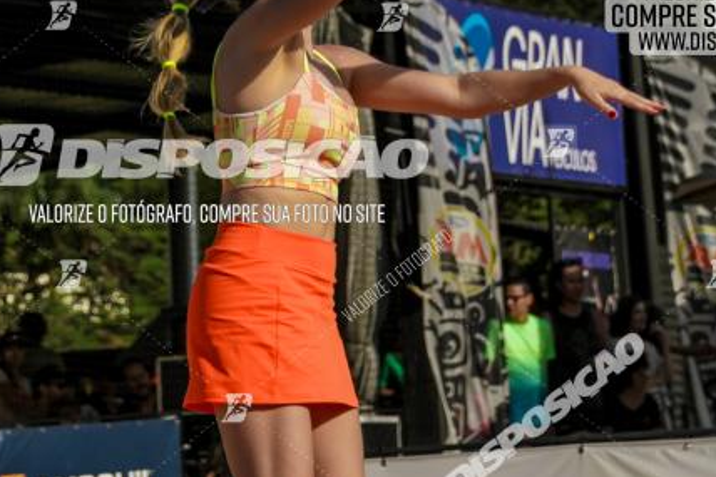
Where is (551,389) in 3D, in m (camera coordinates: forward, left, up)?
(11.20, -1.17, -0.92)

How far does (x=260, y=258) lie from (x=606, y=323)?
24.9 ft

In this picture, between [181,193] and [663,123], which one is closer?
[663,123]

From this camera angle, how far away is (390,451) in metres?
7.02

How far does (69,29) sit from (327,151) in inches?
406

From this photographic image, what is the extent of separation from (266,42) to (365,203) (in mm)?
6028

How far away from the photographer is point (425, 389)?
965 centimetres

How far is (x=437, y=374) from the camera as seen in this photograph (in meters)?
9.64

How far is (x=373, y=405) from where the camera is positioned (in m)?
10.6

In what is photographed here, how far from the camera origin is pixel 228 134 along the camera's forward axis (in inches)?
164

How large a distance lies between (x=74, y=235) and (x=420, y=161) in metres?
22.5

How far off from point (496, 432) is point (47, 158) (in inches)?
432

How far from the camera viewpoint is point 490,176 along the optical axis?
10.8 meters

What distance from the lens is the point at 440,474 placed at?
271 inches

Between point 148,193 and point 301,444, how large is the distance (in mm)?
19875

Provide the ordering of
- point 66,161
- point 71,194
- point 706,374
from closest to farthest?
point 706,374
point 66,161
point 71,194

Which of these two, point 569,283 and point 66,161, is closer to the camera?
point 569,283

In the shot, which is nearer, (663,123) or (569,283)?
(569,283)

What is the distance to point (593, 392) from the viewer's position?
10336 mm

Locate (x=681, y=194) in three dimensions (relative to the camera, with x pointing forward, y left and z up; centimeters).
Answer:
(1278, -224, 30)

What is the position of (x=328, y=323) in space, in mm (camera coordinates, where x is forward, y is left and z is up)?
(4204, 68, -197)

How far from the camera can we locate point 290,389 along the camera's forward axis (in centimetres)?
401

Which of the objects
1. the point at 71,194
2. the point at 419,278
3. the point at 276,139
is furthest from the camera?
the point at 71,194
